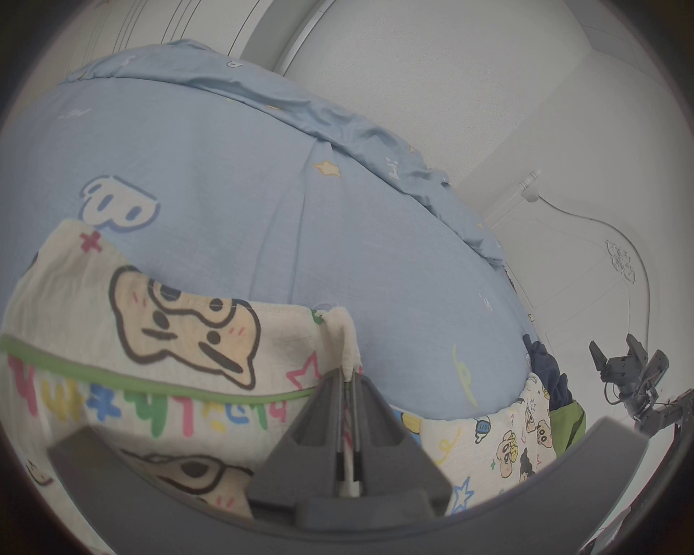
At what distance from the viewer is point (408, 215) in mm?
261

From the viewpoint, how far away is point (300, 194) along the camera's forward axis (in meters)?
0.132

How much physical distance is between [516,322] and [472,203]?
3.907 feet

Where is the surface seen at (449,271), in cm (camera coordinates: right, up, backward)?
(13.4, 0.7, -22.6)

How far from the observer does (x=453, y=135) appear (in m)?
1.043

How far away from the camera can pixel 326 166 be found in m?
0.197

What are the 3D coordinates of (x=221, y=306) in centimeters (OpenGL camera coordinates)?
(-4.7, -1.1, -6.3)

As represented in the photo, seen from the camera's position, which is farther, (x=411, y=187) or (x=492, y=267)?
(x=492, y=267)

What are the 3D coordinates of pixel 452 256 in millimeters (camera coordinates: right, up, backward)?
(172, 35, -281)

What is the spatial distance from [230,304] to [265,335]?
20mm

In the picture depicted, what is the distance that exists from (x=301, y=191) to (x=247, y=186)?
0.043m

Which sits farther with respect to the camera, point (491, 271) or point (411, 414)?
point (491, 271)

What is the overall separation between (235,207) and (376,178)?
251 millimetres

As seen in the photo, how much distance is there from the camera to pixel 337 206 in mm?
153

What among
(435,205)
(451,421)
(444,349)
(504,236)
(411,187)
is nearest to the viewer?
(451,421)

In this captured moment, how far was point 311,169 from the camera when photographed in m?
0.170

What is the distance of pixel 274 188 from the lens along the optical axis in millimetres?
119

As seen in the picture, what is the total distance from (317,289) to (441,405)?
0.334 ft

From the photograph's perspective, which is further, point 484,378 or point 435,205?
point 435,205

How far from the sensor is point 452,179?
1.303 metres

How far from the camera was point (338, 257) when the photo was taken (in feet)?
0.377

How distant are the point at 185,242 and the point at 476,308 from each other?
0.293 metres

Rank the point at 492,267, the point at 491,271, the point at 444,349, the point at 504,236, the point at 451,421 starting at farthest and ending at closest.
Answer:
the point at 504,236 > the point at 492,267 > the point at 491,271 > the point at 444,349 > the point at 451,421
